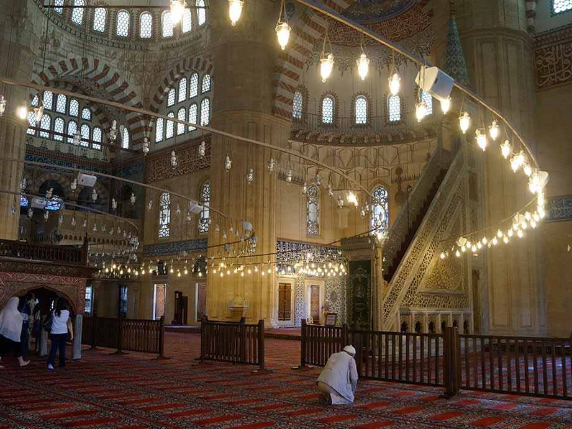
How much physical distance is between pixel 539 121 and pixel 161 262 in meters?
13.2

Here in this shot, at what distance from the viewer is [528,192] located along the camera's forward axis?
1043 centimetres

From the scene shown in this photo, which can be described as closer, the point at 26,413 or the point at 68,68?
the point at 26,413

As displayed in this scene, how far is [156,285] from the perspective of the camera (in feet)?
66.8

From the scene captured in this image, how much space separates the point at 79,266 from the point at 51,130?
13.2 meters

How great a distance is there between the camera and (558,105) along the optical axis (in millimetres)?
11003

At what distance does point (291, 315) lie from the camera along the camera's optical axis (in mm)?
17781

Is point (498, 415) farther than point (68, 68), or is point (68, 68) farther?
point (68, 68)

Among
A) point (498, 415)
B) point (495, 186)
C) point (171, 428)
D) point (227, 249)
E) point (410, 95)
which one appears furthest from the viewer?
point (410, 95)

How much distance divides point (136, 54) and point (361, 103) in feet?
27.5

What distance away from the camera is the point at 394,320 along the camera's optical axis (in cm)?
797

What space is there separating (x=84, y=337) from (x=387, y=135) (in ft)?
39.6

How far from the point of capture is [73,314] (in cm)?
869

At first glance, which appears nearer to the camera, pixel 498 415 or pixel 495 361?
pixel 498 415

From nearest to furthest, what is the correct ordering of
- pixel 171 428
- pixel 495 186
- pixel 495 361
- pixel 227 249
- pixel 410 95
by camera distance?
pixel 171 428 < pixel 495 361 < pixel 495 186 < pixel 227 249 < pixel 410 95

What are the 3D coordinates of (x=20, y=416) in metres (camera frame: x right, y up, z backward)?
(-1.89, -1.44, -4.04)

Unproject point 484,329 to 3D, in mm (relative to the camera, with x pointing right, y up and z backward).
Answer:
(3637, -2103, -10361)

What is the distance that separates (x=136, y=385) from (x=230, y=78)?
1008 cm

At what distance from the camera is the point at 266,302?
14.2m

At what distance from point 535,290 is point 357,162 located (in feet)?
32.4

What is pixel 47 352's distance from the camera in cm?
919

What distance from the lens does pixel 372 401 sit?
5005 mm

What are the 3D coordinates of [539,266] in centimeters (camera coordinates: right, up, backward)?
(470, -97, -1049)
